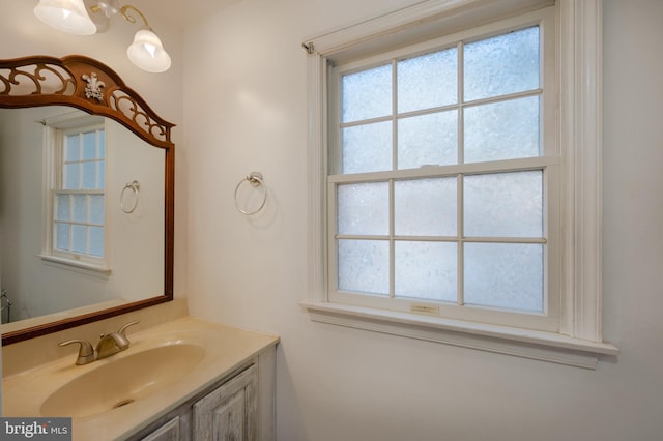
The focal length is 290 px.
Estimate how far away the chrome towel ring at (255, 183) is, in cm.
142.2
